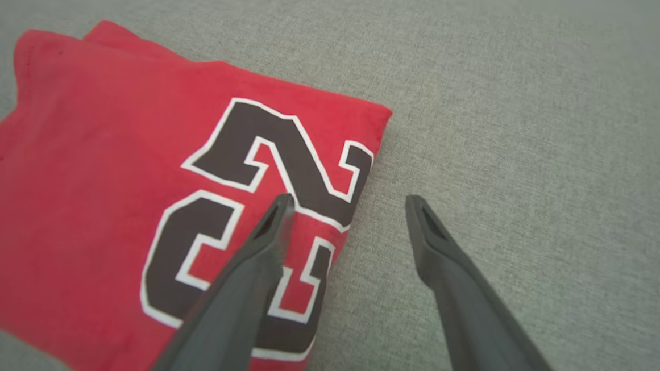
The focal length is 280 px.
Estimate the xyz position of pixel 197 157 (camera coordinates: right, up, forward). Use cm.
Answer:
(-5.3, 1.1, 11.3)

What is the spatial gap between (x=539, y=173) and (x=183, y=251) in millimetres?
176

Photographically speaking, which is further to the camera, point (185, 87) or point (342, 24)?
point (342, 24)

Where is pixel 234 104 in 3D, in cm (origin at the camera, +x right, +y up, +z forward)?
(-4.3, 3.6, 12.6)

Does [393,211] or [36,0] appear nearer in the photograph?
[393,211]

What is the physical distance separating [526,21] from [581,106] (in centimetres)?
9.0

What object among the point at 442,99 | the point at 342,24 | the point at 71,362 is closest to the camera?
the point at 71,362

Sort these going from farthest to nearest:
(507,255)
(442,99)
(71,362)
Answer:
(442,99) → (507,255) → (71,362)

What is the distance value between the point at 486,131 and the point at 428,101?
0.038 m

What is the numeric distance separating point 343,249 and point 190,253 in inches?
2.64

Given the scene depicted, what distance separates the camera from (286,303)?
0.096 meters

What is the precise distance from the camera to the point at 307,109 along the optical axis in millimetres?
130

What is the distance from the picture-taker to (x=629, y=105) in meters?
0.171

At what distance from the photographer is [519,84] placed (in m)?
0.176

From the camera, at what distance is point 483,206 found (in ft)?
0.465

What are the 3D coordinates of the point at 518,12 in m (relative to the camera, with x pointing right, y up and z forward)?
(0.153, 0.141, 0.215)

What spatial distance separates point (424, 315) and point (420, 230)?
2.28 inches

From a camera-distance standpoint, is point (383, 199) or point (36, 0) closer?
point (383, 199)

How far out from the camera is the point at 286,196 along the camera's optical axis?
0.101 metres

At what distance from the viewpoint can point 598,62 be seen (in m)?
0.189

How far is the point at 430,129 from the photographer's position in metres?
0.161

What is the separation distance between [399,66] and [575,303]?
0.161 metres

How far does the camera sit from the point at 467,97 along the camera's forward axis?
6.71 inches
